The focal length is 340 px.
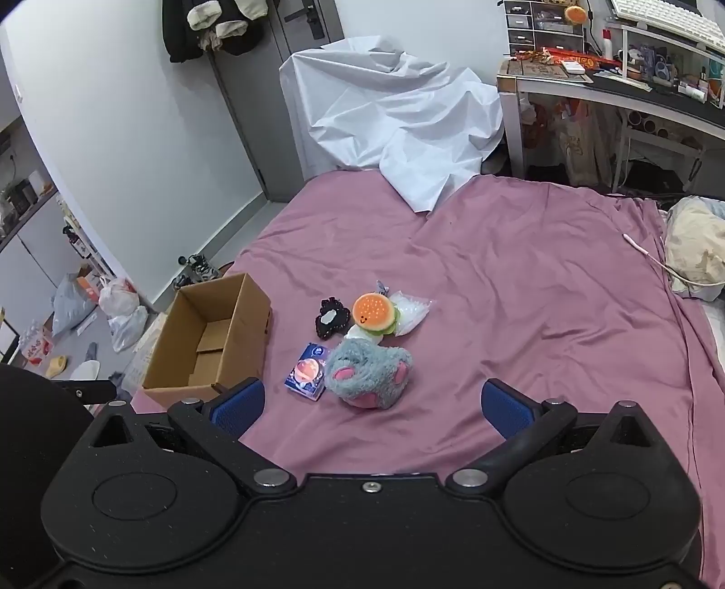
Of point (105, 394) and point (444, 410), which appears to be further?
point (444, 410)

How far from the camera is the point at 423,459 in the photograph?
0.337 meters

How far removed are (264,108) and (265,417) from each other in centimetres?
151.2

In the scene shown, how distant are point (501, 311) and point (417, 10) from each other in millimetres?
1043

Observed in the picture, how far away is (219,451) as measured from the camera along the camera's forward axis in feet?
0.202

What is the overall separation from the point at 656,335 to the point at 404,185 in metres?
0.575

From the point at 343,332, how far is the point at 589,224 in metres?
0.489

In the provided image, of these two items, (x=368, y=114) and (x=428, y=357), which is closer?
(x=428, y=357)

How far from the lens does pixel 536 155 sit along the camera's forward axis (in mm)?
974

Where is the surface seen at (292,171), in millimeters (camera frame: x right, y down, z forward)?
(-411, -667, 1657)

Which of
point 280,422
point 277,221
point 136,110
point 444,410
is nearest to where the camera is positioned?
point 444,410

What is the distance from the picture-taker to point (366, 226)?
2.183 feet

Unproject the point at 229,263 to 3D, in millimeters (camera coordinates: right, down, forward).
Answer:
(-696, -173, 1555)

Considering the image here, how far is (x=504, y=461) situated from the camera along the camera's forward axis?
60mm

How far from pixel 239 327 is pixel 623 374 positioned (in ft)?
1.712

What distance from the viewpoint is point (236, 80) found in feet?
4.357

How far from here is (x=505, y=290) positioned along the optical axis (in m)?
0.466

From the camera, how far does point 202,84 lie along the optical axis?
50.42 inches

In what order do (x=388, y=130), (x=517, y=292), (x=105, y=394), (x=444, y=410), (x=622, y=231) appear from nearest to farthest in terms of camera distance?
(x=105, y=394), (x=444, y=410), (x=517, y=292), (x=622, y=231), (x=388, y=130)

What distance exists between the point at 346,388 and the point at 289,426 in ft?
0.393

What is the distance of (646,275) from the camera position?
0.421 metres

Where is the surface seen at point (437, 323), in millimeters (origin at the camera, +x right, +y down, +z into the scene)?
(91, 34, 457)

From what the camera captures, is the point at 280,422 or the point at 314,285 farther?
the point at 314,285
